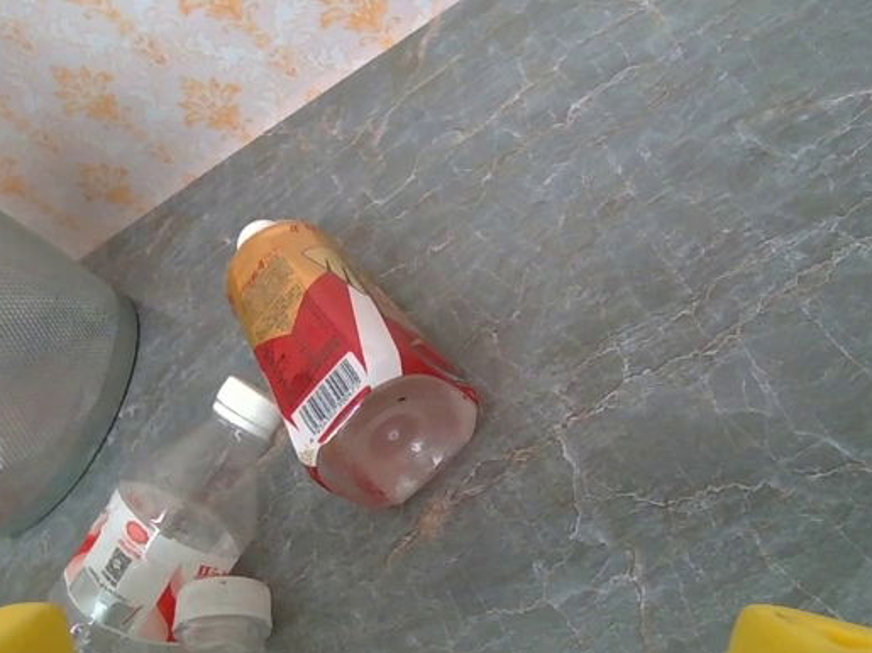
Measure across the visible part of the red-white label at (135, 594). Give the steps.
Real size ~ 4.5 cm
Opposite edges: (118, 629), (164, 537)
Size in pixels = sqrt((164 - 118)**2 + (629 - 537)**2) = 103 px
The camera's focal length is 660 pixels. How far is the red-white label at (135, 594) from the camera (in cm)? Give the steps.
Depth = focal length * real size / size in pixels = 660 * 4.5 / 103 = 28.8 cm
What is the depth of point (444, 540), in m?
0.262
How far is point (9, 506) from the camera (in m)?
0.450
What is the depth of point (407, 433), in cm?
25.2
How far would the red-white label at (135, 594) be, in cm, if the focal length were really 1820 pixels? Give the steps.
Depth = focal length * real size / size in pixels = 1820 * 4.5 / 103 = 79.5 cm
